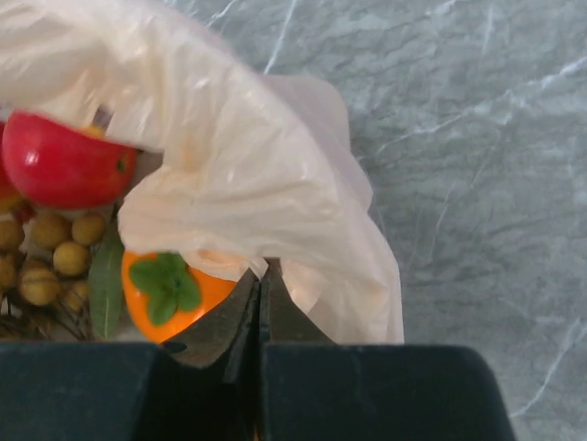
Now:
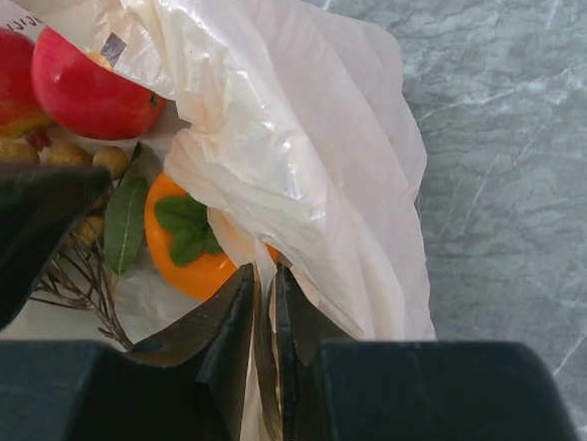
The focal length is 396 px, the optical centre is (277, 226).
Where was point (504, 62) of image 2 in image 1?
[448, 90]
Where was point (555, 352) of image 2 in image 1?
[537, 371]
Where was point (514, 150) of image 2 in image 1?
[469, 173]
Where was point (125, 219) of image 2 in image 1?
[106, 283]
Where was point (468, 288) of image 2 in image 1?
[443, 314]
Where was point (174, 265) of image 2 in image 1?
[152, 325]
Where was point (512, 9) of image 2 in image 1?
[448, 39]
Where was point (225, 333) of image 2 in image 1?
on the gripper
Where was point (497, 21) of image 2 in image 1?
[435, 52]
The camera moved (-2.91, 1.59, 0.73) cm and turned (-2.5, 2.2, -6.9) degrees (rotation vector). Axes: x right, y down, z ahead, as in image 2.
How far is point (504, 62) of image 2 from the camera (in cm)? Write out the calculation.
Same point in image 1: (448, 90)
Lens distortion: small
With the camera's turn undone = (448, 90) rotated by (2.5, -2.2, 6.9) degrees = (449, 94)
Parallax in x = 449 - 504 = -55 px
Pixels from centre = 449 - 277 = 172 px
Depth = (focal length * move right - pixels from centre * move ahead) / parallax = (396 * (-2.91) - 172 * 0.73) / (-55) = (-1152.36 - 125.56) / (-55) = -1277.92 / (-55) = 23.2 cm
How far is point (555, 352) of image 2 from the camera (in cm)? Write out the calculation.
Same point in image 1: (537, 371)
Lens distortion: small
With the camera's turn undone = (537, 371) rotated by (2.5, -2.2, 6.9) degrees = (495, 377)
Parallax in x = 495 - 555 = -60 px
Pixels from centre = 495 - 277 = 218 px
Depth = (focal length * move right - pixels from centre * move ahead) / parallax = (396 * (-2.91) - 218 * 0.73) / (-60) = (-1152.36 - 159.14) / (-60) = -1311.5 / (-60) = 21.9 cm
